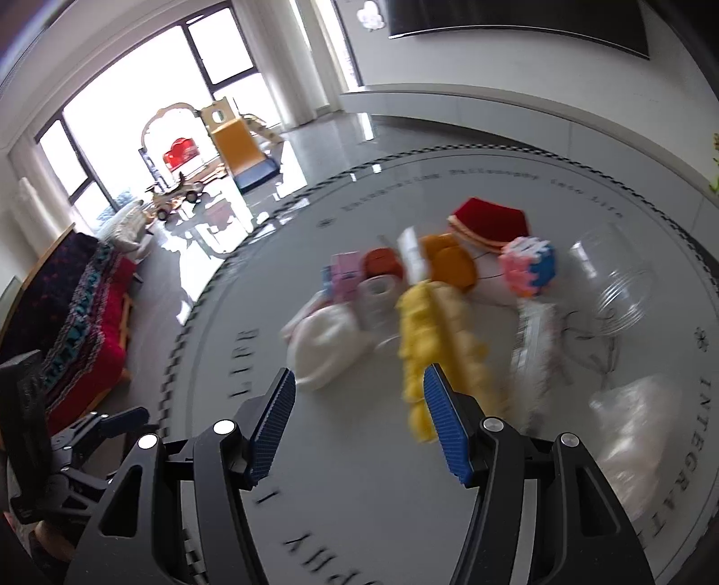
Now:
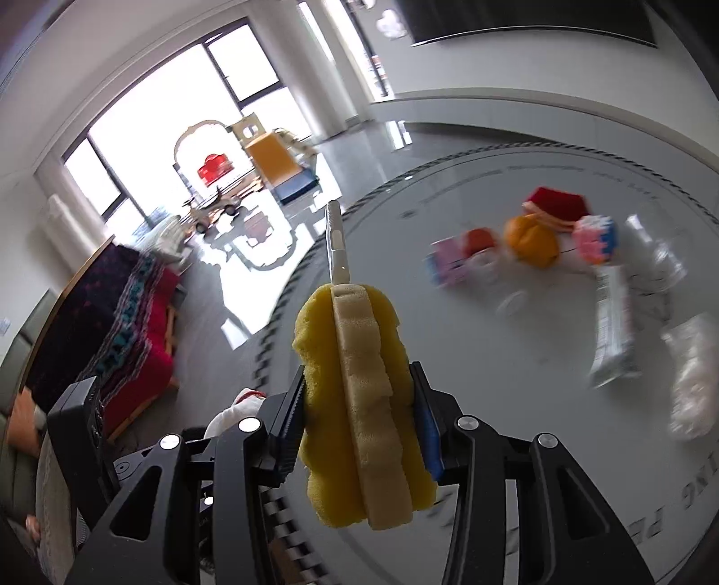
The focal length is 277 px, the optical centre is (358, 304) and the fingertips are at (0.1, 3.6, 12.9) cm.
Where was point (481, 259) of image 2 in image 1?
[375, 287]
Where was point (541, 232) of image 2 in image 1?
[455, 256]
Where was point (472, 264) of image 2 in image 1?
[363, 290]
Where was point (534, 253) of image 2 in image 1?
[444, 280]
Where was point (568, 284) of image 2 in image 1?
[484, 320]
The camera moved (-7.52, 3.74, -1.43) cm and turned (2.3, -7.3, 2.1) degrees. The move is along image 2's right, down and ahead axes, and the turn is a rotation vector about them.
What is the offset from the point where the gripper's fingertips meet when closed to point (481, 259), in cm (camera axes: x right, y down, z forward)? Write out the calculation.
Match in image 1: (375, 287)
Lens distortion: too large to triangulate
Estimated depth ≈ 23.9 cm
Right of the camera ≈ 11.5 cm
Down from the camera ≈ -4.1 cm
Offset = (right, down, depth) - fingertips = (11.5, -4.1, 23.9) - (0.1, 3.6, 12.9) = (11.4, -7.7, 11.0) cm
Would closing now pinch that exact spot? no
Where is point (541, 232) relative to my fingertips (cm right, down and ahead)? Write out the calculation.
Match in image 1: (455, 256)
Lens distortion: too large to triangulate
Estimated depth ≈ 21.9 cm
Right of the camera ≈ 17.7 cm
Down from the camera ≈ -6.9 cm
Offset = (right, down, depth) - fingertips = (17.7, -6.9, 21.9) - (0.1, 3.6, 12.9) = (17.6, -10.5, 9.0) cm
Would closing now pinch that exact spot? no
